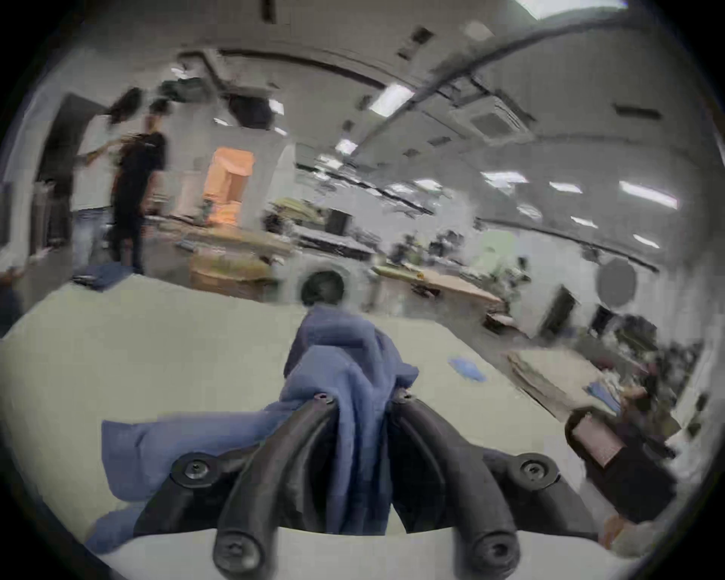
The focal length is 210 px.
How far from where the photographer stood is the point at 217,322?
0.629 meters

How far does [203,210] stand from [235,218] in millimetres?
3009

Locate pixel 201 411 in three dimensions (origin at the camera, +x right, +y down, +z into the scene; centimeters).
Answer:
(-33.7, 25.0, 31.8)

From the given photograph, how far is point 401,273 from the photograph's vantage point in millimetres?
1719

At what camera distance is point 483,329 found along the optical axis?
3638 millimetres

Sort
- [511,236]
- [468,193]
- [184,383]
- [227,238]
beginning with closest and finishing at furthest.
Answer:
[184,383] → [227,238] → [511,236] → [468,193]

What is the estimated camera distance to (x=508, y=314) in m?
3.789

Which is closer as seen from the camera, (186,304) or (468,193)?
(186,304)

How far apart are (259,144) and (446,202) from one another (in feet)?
19.974

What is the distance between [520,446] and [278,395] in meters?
0.727

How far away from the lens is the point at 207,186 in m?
4.603

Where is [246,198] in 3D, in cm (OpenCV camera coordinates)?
(-329.7, -261.6, 516.7)

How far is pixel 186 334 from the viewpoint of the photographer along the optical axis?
0.500 meters

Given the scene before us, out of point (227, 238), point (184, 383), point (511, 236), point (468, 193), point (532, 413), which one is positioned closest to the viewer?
point (184, 383)

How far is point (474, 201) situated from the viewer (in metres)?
6.363

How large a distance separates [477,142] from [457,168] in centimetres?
137.0

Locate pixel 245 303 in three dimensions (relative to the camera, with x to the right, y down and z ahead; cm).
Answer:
(-50.0, 5.5, 82.9)

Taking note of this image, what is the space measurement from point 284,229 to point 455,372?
2.531 m

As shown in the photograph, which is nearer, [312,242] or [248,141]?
[312,242]

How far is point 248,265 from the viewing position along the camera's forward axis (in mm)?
1711

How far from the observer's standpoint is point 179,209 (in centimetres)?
403.2

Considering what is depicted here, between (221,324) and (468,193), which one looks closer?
(221,324)

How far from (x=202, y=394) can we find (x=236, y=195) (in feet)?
21.040
